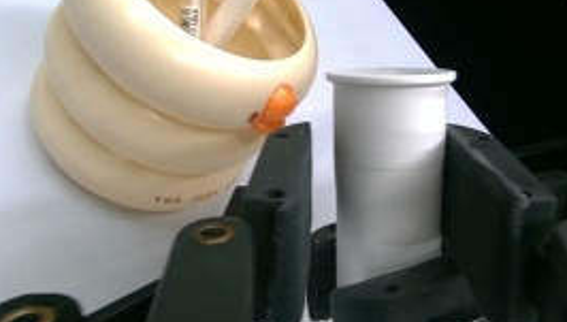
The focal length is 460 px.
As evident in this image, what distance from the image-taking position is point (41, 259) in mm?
194

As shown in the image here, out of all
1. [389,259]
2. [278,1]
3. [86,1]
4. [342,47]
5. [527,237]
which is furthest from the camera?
[342,47]

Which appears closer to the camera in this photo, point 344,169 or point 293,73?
point 344,169

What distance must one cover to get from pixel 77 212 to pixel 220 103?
93 mm

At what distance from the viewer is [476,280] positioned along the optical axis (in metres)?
0.08

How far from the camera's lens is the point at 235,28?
0.22 meters

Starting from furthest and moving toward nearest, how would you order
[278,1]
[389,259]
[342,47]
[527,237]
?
[342,47] → [278,1] → [389,259] → [527,237]

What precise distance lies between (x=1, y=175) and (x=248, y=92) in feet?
0.37

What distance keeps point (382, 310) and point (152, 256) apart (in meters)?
0.16

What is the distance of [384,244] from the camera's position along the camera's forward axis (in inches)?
3.78

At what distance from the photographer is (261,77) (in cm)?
16.8

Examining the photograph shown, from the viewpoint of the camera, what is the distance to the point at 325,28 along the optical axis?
41.6 centimetres

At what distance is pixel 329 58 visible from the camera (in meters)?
0.39

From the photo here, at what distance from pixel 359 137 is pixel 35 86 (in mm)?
175

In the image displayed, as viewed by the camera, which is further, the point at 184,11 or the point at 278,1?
the point at 278,1

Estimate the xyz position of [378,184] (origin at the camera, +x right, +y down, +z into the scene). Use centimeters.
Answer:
(1.9, 0.5, 9.3)

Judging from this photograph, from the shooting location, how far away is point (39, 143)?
22.1cm

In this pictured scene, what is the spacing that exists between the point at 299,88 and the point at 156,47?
56 mm

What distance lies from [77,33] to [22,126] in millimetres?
77

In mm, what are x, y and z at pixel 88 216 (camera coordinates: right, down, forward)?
(-84, 24, 212)

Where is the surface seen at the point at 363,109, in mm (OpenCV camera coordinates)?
(16, -10, 89)

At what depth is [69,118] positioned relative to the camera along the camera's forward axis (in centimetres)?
19.6

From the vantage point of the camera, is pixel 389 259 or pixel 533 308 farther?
pixel 389 259
